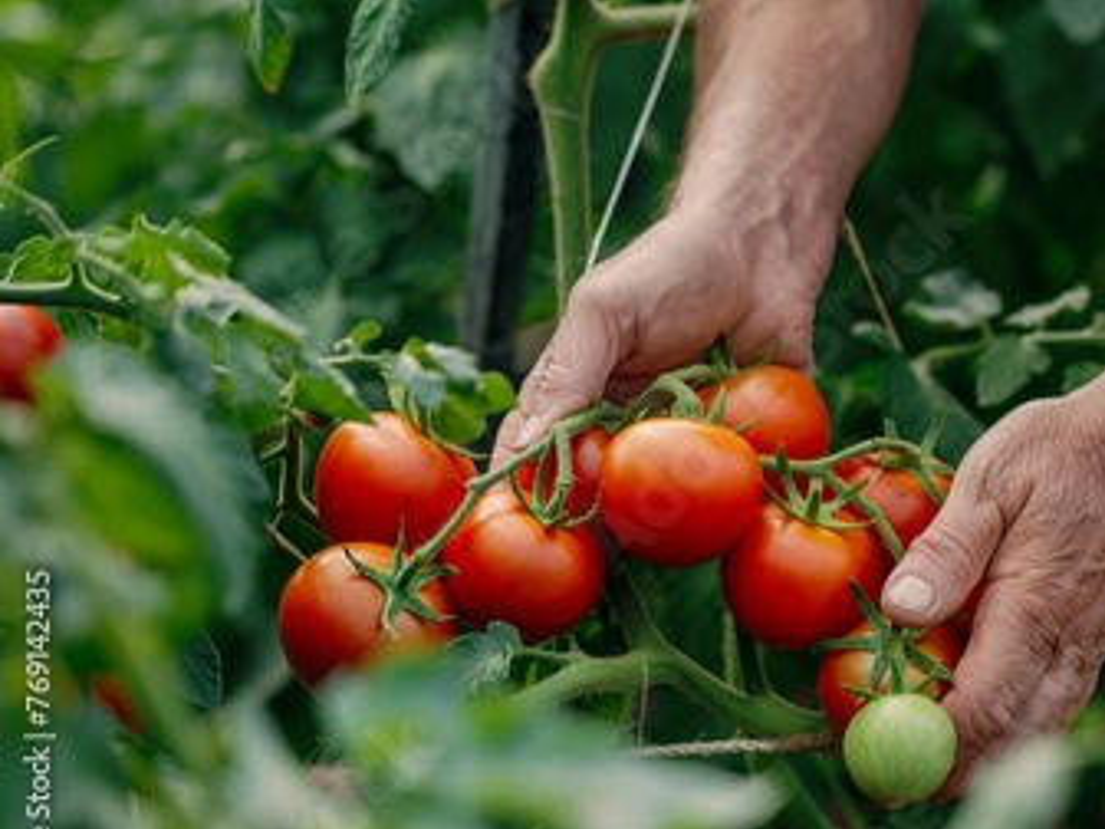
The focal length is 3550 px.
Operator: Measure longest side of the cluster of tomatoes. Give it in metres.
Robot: roughly 0.25 m
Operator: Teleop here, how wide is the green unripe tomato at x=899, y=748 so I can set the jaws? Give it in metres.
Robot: roughly 0.04 m
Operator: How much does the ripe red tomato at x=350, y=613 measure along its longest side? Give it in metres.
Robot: roughly 0.06 m
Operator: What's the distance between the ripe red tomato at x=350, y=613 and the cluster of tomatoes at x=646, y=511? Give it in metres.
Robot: roughly 0.12 m
